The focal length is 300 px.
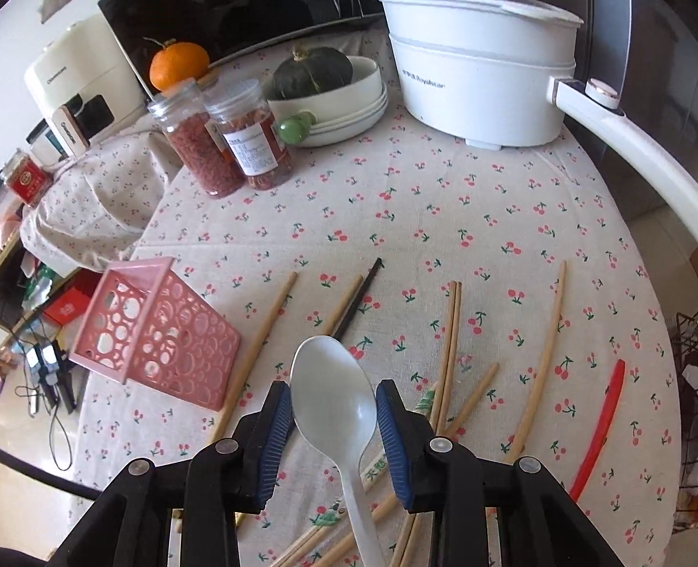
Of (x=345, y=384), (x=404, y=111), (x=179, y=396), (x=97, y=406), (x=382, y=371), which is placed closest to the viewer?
(x=345, y=384)

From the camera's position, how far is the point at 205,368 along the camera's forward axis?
7.39 inches

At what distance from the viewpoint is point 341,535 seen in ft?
0.456

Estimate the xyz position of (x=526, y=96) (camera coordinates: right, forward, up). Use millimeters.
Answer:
(175, 217, 189)

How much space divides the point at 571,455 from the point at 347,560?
16.1cm

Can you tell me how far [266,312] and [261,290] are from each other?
2.2 cm

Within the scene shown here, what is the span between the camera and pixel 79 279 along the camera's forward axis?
695mm

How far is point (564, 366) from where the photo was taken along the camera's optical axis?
0.551 feet

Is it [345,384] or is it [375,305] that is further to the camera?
[375,305]

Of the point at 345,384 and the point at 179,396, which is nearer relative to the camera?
the point at 345,384

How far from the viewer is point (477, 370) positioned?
183 millimetres

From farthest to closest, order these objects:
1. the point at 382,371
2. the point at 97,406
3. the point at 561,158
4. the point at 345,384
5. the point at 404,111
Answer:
the point at 404,111, the point at 561,158, the point at 97,406, the point at 382,371, the point at 345,384

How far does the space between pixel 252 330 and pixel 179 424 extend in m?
0.102

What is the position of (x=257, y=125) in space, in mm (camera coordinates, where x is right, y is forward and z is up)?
(-86, 256, 156)

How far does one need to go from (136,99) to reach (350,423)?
0.662 m

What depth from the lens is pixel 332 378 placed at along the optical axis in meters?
0.131

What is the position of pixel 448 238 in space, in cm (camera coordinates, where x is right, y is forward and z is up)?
(8.3, 24.3, 3.8)

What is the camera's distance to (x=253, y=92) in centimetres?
23.2

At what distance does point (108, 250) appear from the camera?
0.532 m

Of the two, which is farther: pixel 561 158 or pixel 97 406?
pixel 561 158

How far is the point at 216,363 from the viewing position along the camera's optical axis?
19.9 centimetres

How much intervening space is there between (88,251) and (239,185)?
49.4cm

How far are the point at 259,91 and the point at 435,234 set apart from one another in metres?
0.211
